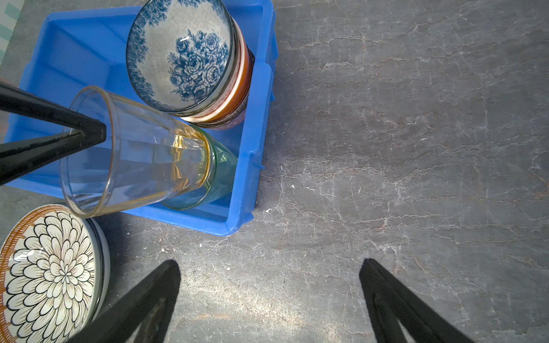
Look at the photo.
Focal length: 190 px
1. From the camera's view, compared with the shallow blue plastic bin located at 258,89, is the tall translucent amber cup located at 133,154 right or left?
left
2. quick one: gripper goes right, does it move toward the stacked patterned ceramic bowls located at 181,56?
no
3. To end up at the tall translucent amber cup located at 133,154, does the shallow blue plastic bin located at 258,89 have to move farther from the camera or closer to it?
closer
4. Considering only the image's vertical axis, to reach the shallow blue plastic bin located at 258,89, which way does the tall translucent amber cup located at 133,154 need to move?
up
